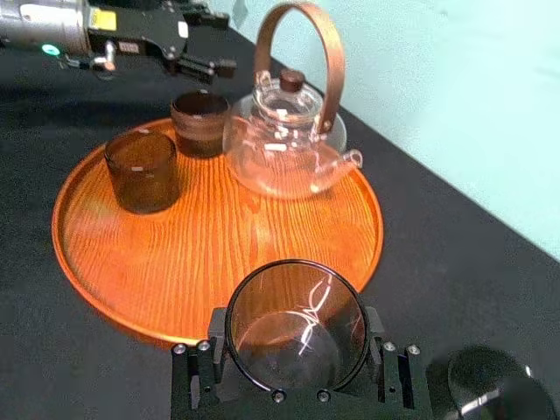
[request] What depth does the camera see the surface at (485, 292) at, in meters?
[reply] Roughly 0.333 m
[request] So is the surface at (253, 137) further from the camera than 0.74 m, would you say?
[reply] Nope
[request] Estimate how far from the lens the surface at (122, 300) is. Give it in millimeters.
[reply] Roughly 276 mm
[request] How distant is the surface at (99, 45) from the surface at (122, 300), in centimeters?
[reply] Roughly 26.2 cm
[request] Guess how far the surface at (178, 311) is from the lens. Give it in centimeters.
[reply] Roughly 27.7 cm
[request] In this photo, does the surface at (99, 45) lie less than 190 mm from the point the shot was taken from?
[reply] Nope
